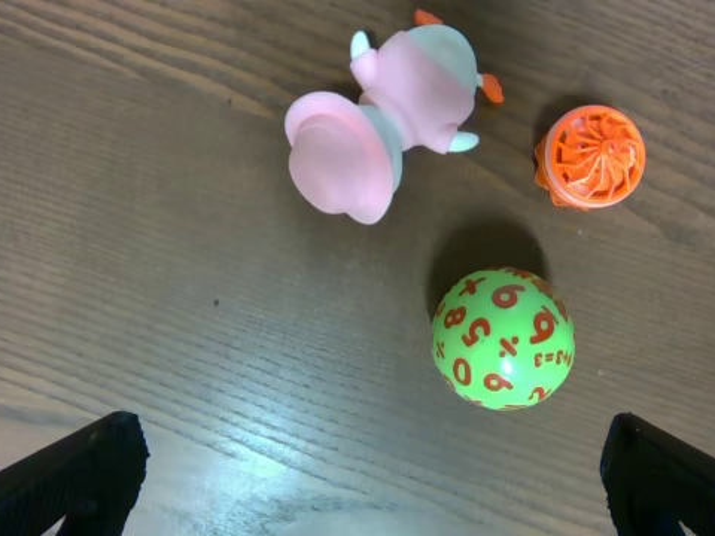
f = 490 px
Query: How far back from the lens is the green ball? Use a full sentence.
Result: The estimated depth of the green ball from the camera is 20.2 cm.
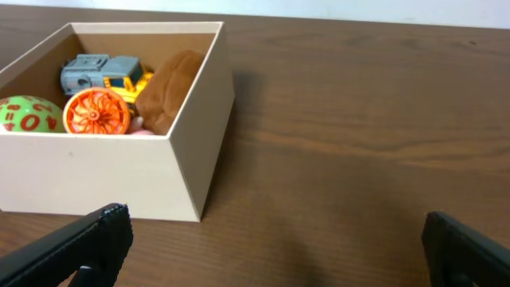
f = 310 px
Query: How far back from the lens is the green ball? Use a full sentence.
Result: The estimated depth of the green ball from the camera is 24.0 cm.
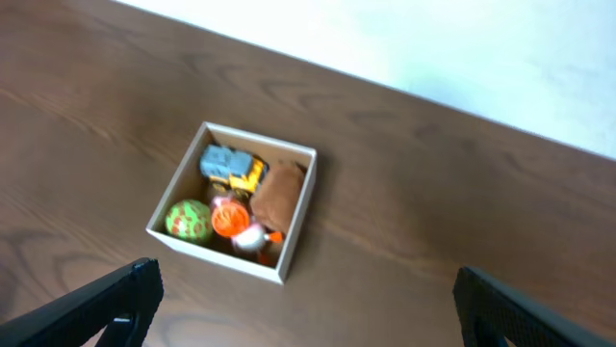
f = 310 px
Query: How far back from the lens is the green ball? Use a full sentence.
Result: The estimated depth of the green ball from the camera is 42.5 cm.
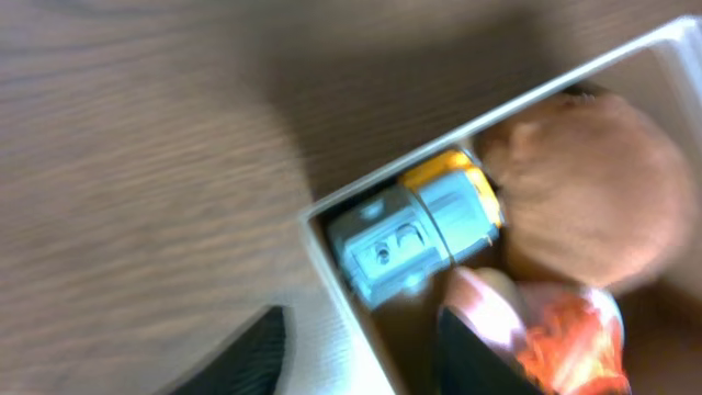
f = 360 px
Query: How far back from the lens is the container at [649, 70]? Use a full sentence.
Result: The estimated depth of the container from the camera is 25.7 cm.
